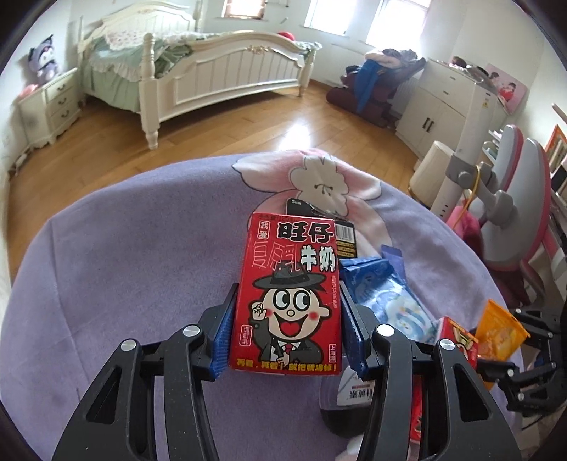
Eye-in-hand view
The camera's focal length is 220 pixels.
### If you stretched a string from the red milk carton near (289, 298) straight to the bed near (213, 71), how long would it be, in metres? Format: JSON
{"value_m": 1.498}

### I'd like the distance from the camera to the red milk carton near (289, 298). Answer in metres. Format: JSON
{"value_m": 0.098}

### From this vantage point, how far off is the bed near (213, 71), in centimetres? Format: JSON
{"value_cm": 104.1}

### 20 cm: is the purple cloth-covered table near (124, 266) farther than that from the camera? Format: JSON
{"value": false}

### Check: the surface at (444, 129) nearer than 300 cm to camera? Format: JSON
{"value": true}

